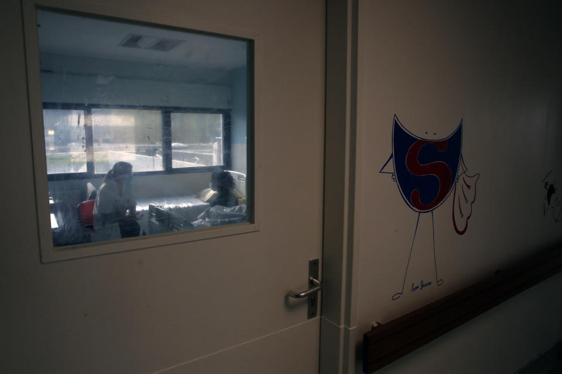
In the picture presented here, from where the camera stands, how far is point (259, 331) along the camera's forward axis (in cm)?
145

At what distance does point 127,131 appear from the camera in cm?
112

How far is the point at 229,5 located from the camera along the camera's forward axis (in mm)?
1239

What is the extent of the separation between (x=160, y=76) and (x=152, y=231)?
50 centimetres

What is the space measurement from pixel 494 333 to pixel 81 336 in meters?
2.47

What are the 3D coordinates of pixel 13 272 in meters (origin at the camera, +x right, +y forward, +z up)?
(-0.71, 0.98, -0.23)

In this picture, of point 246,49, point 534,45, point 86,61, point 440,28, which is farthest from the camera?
point 534,45

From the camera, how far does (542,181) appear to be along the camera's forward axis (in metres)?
2.63

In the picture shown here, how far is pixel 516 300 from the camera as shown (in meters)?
2.59

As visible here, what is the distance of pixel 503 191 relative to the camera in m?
2.31

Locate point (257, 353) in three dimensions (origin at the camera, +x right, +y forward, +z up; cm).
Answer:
(-9, 145, -66)

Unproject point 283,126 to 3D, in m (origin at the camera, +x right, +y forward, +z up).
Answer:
(0.01, 1.41, 0.23)

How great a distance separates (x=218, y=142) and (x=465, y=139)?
4.62 feet

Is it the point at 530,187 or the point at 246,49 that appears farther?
the point at 530,187

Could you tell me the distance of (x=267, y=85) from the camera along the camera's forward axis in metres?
1.36

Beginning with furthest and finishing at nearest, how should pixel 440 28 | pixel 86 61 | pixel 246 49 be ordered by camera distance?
pixel 440 28 > pixel 246 49 > pixel 86 61

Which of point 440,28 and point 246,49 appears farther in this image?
point 440,28

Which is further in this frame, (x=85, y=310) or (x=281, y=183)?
(x=281, y=183)

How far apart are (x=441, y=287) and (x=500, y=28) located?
1.52 metres

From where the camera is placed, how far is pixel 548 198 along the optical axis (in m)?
2.71

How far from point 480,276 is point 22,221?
2.32 metres

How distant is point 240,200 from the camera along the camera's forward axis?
137cm

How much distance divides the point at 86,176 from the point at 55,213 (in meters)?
0.13
